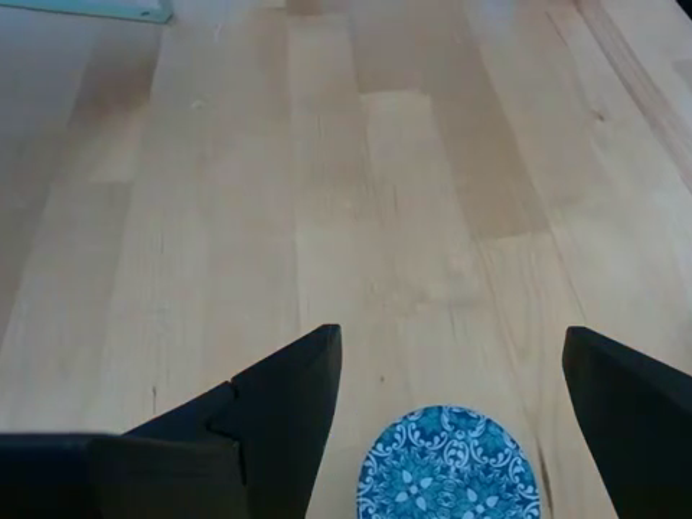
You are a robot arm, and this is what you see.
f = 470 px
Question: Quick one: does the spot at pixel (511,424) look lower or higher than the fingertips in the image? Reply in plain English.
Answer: The spot at pixel (511,424) is lower in the image.

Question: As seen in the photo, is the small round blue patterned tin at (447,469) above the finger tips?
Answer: No.

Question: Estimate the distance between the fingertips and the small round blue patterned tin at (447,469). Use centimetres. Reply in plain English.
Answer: From the end effector fingertips to the small round blue patterned tin at (447,469) it is 7.6 cm.

